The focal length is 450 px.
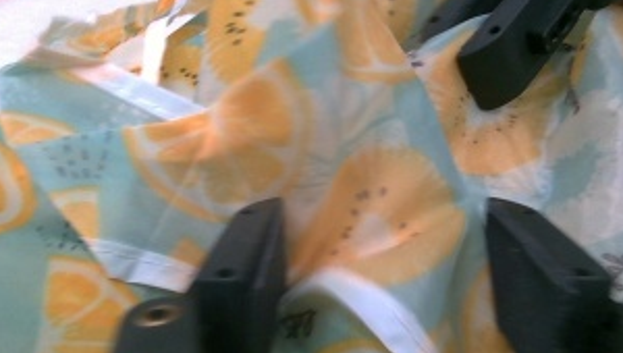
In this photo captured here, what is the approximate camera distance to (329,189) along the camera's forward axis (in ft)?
0.312

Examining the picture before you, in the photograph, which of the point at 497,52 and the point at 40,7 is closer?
the point at 497,52

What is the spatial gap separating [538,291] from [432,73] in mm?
80

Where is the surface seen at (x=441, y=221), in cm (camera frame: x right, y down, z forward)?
(2.7, 0.9, 9.1)

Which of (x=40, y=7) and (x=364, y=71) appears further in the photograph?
(x=40, y=7)

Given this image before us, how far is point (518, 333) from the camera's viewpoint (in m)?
0.078

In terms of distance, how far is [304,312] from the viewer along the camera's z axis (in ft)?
0.287

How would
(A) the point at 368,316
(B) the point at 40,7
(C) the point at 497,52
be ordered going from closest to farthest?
1. (A) the point at 368,316
2. (C) the point at 497,52
3. (B) the point at 40,7

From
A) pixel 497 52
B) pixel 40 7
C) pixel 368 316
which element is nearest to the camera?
pixel 368 316

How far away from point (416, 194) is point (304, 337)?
1.46 inches

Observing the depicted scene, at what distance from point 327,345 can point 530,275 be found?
0.129ft

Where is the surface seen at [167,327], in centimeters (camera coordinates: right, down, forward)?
(-2.0, 2.1, 6.3)

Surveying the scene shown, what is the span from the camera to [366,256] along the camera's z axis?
0.089m

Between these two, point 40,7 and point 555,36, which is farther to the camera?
point 40,7

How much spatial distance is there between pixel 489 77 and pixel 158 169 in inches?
3.73

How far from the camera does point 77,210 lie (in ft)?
0.333

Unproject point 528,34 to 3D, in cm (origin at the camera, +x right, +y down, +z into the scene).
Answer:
(6.3, -4.1, 12.9)

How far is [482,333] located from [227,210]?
2.30 inches

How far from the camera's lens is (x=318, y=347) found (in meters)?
0.085

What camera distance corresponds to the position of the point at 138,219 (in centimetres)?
9.9

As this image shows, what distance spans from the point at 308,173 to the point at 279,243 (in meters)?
0.017

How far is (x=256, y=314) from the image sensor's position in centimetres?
7.1

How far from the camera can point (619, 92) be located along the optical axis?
0.122 meters
